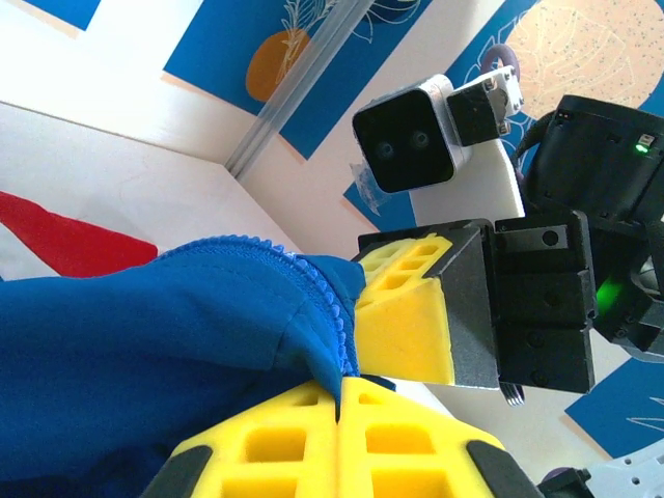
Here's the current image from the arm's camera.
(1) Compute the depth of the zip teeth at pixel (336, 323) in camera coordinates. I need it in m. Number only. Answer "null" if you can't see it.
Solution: 0.10
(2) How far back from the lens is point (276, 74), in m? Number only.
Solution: 0.82
